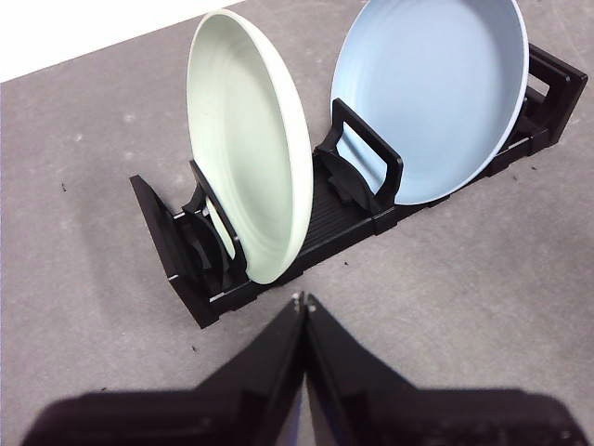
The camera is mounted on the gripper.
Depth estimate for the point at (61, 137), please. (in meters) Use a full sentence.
The point at (61, 137) appears at a camera distance of 0.532 m.

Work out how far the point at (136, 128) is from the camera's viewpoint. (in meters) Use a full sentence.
Measured from the camera, the point at (136, 128) is 0.530 m away.

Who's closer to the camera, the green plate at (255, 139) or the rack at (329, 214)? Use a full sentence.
Of the two, the green plate at (255, 139) and the rack at (329, 214), the one nearest the camera is the green plate.

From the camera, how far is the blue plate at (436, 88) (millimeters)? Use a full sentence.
The blue plate at (436, 88) lies at roughly 382 mm from the camera.

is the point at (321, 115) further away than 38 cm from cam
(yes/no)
yes

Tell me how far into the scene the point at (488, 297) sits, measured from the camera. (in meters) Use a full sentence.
The distance between the lens and the point at (488, 297) is 0.346 m.

